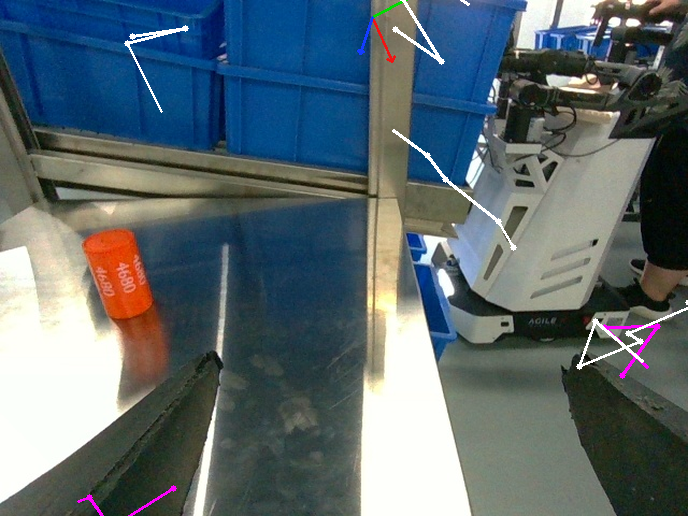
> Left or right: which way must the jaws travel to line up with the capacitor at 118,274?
left
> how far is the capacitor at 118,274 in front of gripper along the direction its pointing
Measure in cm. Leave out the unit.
28.4
